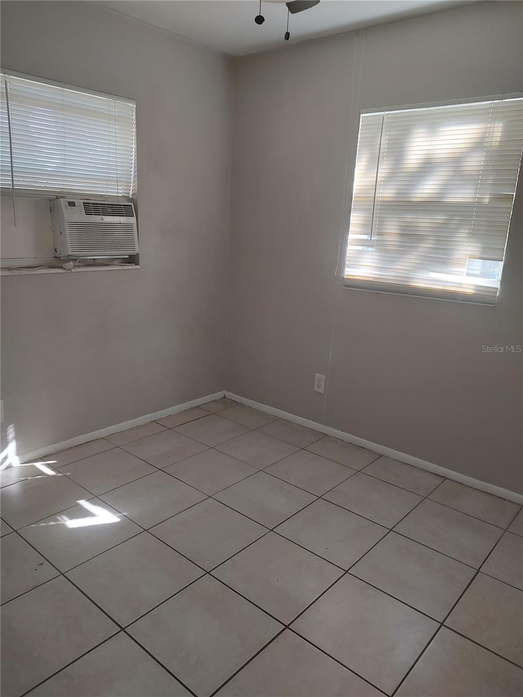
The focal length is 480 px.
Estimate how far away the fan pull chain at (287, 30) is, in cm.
148.0
